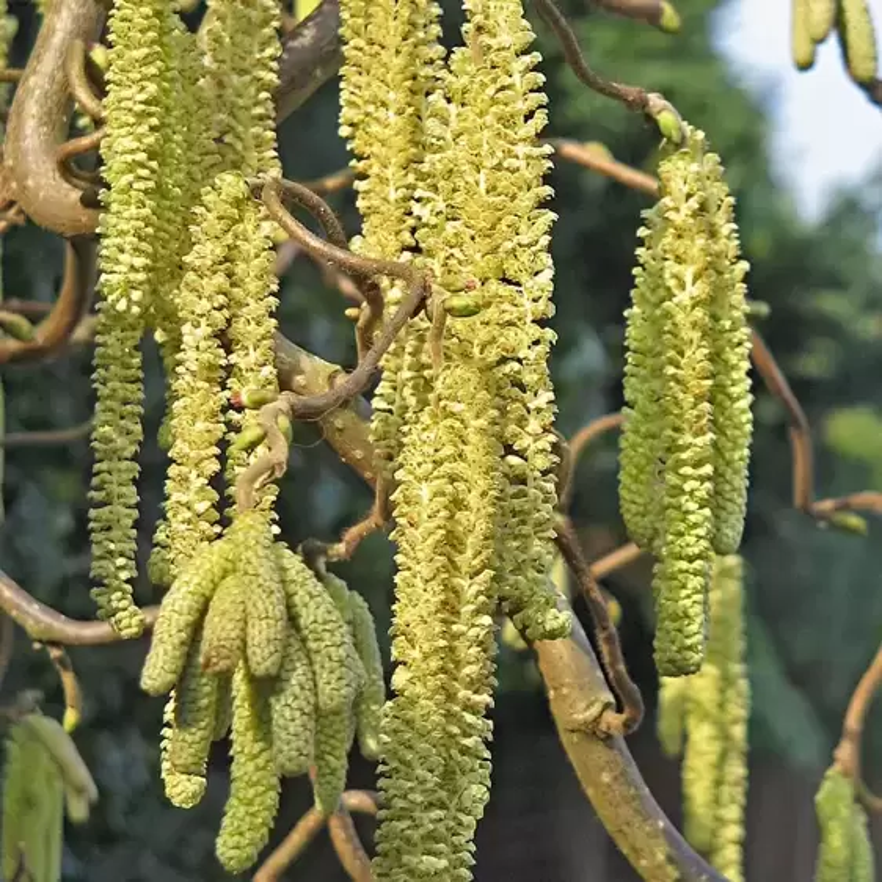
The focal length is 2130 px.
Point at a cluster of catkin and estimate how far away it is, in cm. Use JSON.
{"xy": [686, 394], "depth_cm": 27.1}
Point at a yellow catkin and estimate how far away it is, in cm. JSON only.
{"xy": [248, 777], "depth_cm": 22.3}
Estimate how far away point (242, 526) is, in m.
0.22
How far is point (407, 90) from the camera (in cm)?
25.8
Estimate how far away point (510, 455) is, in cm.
23.3
